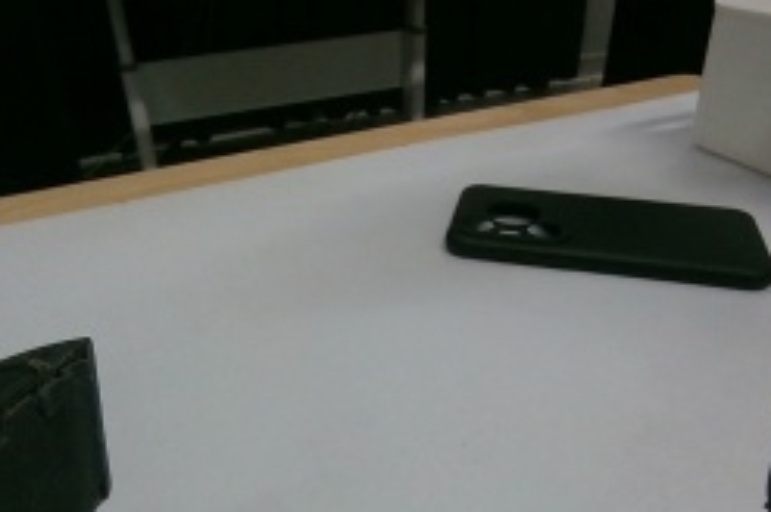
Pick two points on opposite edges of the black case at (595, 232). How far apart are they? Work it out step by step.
True size ~ 16.1 cm
Opposite edges: (452, 216), (766, 252)
Apparent size = sqrt((766 - 452)**2 + (252 - 216)**2) = 316 px
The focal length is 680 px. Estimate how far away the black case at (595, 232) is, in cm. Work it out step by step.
Depth = focal length * true size / apparent size = 680 * 16.1 / 316 = 34.6 cm
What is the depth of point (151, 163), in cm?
168.7
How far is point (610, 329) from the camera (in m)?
0.305
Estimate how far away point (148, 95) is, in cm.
164.5
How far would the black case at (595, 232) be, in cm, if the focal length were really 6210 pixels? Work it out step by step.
Depth = focal length * true size / apparent size = 6210 * 16.1 / 316 = 316.4 cm
